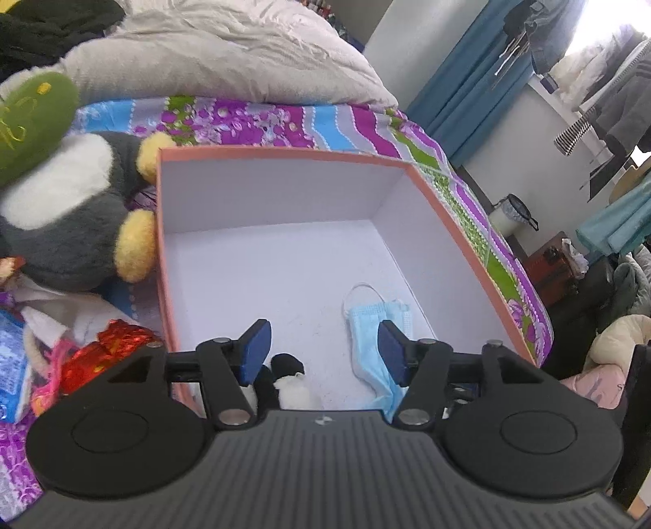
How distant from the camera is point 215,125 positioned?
16.75 inches

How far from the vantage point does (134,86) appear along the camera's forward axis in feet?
1.126

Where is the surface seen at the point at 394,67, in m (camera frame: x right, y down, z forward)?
(0.454, -1.240, 1.681)

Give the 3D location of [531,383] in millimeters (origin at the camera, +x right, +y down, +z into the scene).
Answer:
(54, 33, 62)

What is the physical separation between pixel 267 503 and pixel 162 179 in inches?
10.57

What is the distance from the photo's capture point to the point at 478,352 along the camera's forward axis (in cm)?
30.7

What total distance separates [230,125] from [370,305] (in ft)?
1.122

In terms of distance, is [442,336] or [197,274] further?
[442,336]

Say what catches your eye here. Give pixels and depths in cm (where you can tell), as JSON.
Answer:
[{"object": "blue face mask", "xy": [374, 322]}, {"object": "red foil packet", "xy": [110, 350], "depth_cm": 19.8}, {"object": "grey duvet", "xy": [224, 53], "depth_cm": 42.5}, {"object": "orange-rimmed box", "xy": [285, 153], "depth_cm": 29.0}, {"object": "blue packet", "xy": [10, 366]}, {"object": "small panda toy", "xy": [291, 387], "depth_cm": 22.6}]

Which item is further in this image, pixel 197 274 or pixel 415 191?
pixel 415 191

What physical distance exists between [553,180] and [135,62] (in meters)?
2.215

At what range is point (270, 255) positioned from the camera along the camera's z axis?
349 millimetres

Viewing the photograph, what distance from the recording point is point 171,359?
0.084 m

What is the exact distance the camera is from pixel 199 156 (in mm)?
245

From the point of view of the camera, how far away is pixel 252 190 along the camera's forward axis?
31.1cm

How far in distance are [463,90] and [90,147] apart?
2.247m

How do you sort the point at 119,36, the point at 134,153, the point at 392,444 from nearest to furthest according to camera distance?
the point at 392,444 → the point at 134,153 → the point at 119,36

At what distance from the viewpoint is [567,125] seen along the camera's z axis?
1.359 metres
